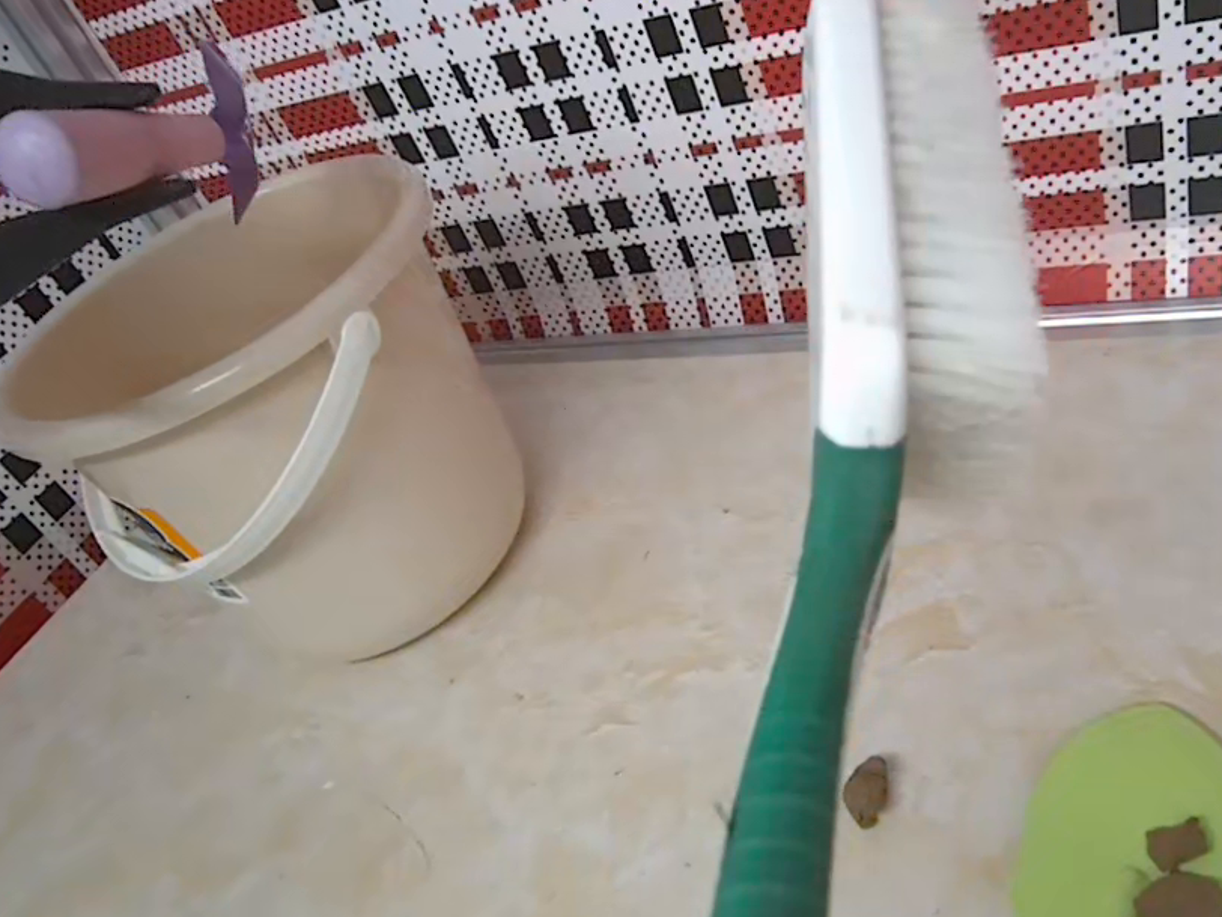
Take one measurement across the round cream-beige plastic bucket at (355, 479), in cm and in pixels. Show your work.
Real span ≈ 25.1 cm
Opposite edges: (110, 267), (517, 533)
Span in pixels = √((517 − 110)² + (533 − 267)²) = 486 px
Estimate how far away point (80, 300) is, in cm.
52.0
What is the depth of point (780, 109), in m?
0.597
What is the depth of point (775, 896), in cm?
8.9
